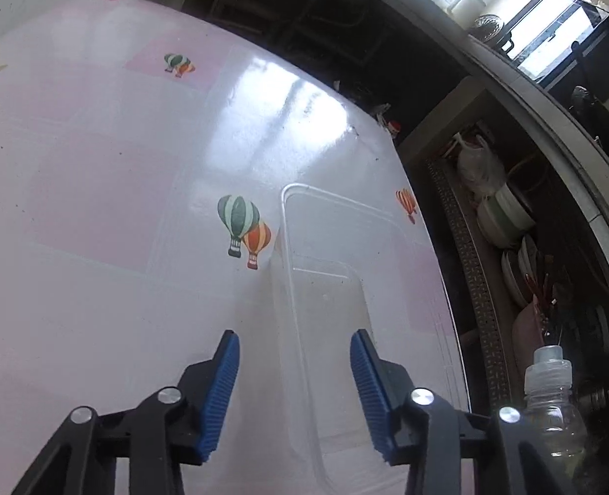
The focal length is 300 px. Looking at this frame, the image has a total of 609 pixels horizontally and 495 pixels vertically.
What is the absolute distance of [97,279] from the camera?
12.7 centimetres

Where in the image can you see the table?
(68,205)

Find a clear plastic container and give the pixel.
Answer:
(340, 328)

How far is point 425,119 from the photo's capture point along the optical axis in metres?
0.942

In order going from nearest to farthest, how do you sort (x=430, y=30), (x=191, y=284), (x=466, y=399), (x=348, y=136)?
(x=191, y=284), (x=466, y=399), (x=348, y=136), (x=430, y=30)

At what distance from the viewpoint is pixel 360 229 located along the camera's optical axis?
10.24 inches

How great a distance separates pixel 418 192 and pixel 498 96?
0.481 meters

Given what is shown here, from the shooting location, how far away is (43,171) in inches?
5.21

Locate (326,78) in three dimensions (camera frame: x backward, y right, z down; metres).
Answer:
(-1.101, 0.095, -0.691)

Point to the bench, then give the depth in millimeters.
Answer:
(68, 229), 129 millimeters

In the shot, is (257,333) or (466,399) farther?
(466,399)

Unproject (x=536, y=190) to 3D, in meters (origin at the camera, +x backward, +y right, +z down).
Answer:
(-0.954, 0.941, -0.248)

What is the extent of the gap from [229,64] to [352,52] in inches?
41.30

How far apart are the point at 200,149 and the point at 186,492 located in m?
0.219

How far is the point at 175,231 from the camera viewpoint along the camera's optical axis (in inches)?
6.55

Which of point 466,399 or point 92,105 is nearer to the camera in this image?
point 92,105

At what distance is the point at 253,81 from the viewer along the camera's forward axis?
0.312 meters

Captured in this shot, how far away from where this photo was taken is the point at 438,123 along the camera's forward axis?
0.878 m

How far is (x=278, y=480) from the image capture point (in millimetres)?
119

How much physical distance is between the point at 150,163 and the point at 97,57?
0.171 meters
